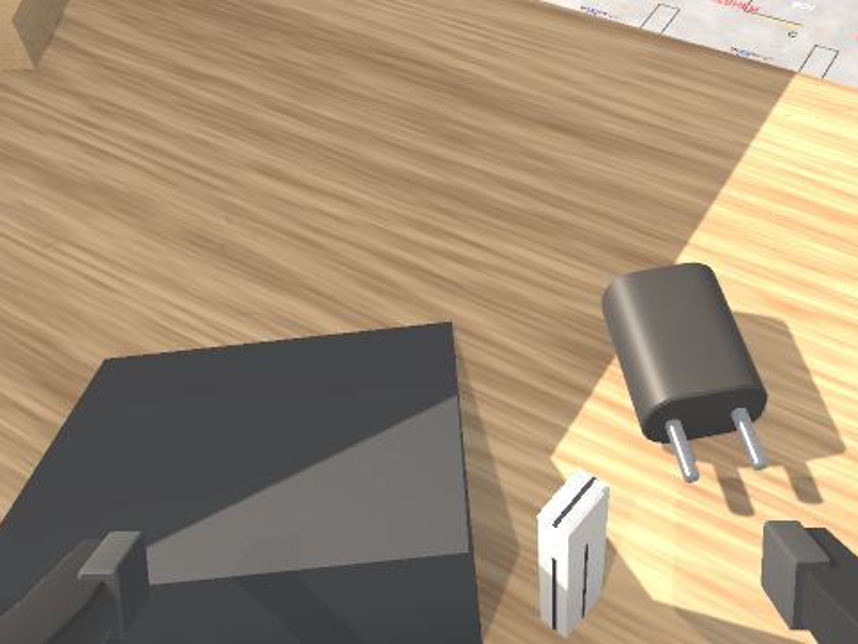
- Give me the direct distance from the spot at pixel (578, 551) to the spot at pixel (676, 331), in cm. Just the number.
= 9
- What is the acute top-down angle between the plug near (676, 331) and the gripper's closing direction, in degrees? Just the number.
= 82
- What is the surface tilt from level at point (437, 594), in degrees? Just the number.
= 90
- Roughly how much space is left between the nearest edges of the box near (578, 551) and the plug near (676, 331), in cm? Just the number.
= 4
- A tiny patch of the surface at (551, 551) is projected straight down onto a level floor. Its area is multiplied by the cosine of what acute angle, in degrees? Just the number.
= 90
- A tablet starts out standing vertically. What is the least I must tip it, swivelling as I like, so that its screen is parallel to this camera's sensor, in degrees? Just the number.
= 51
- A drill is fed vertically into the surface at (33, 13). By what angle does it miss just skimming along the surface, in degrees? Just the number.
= 0
